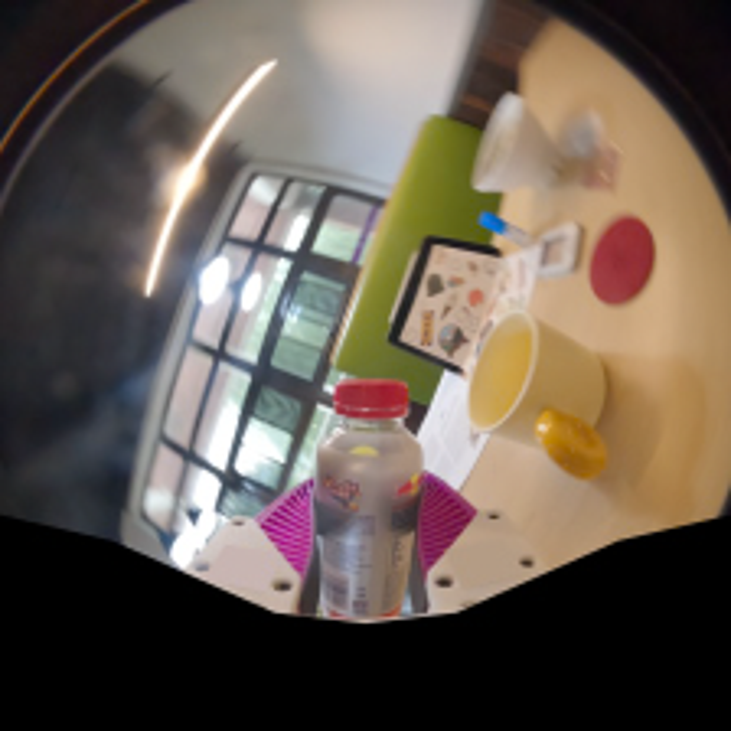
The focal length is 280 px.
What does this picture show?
A gripper with purple fingers holds a bottle near a table with cups, a tablet-like framed picture and other small items, with a large window in the background.
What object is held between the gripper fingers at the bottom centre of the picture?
A bottle with a red cap
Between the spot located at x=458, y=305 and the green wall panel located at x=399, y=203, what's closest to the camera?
The spot located at x=458, y=305.
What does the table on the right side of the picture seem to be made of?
The table seems to be made of light-coloured wood.
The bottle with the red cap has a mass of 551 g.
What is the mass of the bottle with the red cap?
The bottle with the red cap has a mass of 551 g.
